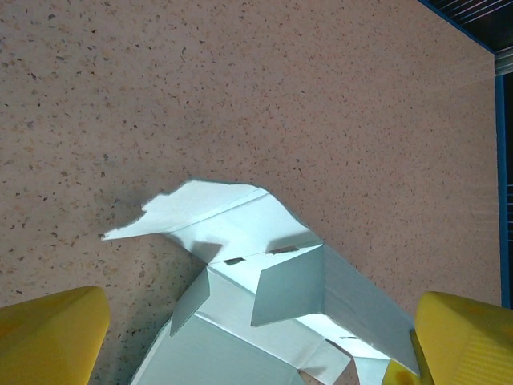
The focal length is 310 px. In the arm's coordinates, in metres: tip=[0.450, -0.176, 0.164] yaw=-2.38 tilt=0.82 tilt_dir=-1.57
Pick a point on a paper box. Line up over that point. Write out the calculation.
Paper box: pixel (233, 224)
Spot straight below the gripper: (133, 256)
Gap right in the image ≈ 0.036 m
Gap up in the image ≈ 0.023 m
Image right, in the arm's axes = (cos(yaw), sin(yaw)) = (cos(-2.38), sin(-2.38)) = (-0.724, -0.690)
Image up, in the arm's axes = (-sin(yaw), cos(yaw)) = (0.690, -0.724)
Move = gap right × image right + gap up × image up = 0.036 × (-0.724, -0.690) + 0.023 × (0.690, -0.724) = (-0.010, -0.041) m
New position = tip + move = (0.450, -0.176) + (-0.010, -0.041) = (0.440, -0.217) m
Length of the move = √((-0.010)² + (-0.041)²) = 0.042 m
Lined up to begin with (within 0.02 m)? 0.042 ≥ 0.02, so no
